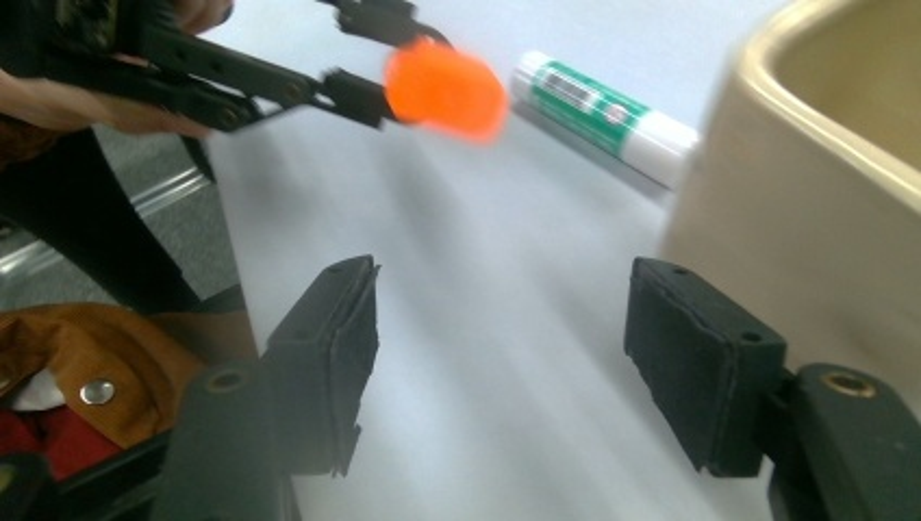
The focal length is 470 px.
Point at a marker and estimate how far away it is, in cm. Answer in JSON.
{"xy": [628, 129], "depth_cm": 20.4}
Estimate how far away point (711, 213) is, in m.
0.121
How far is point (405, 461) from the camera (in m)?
0.171
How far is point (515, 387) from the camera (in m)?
0.178
